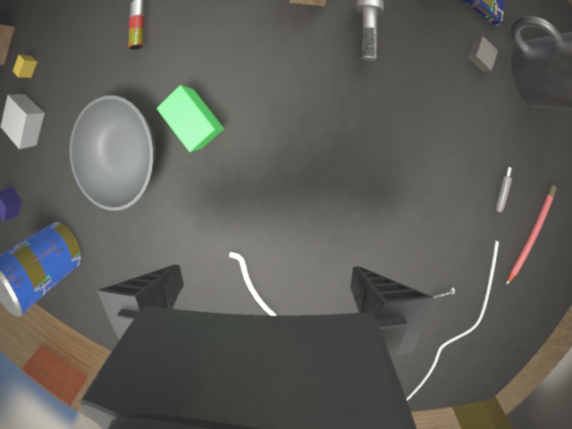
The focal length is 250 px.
**up/down in my cam frame to face the can at (x=37, y=266)**
down

**hmm, the can at (x=37, y=266)... left of my hand or right?**
left

**In the photo, does the block at (x=483, y=54) appear to the left of the hand? Yes or no?**
no

**Is the battery at (x=136, y=24) located at the right of the gripper, in this picture? Yes or no?**
no

**How far is the block at (x=189, y=118) displaced vertically from the end effector's aim, in the end effector frame?**
up by 3.7 inches

**How much should the end effector move right or left, up or down, and forward or back to get to the bolt at (x=445, y=292)?**
right by 7.8 inches, down by 3.3 inches and forward by 3.2 inches

**What's the sideways correction so the jaws line up with the plug at (x=503, y=190)?**
right by 9.6 inches

**I'm aiming for the bowl at (x=112, y=153): left or right from here?**
left

